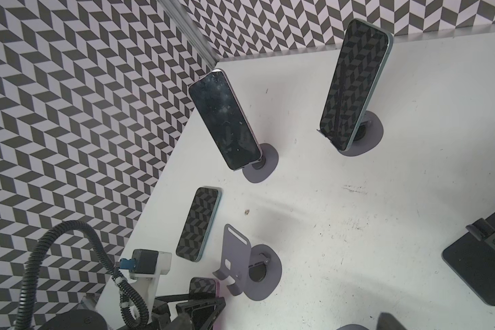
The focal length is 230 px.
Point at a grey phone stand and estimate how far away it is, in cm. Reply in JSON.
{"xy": [242, 268], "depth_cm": 31.5}
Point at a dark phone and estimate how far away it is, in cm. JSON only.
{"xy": [191, 246], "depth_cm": 46.8}
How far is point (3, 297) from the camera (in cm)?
47.2
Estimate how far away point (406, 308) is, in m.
0.284
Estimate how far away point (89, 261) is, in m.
0.593
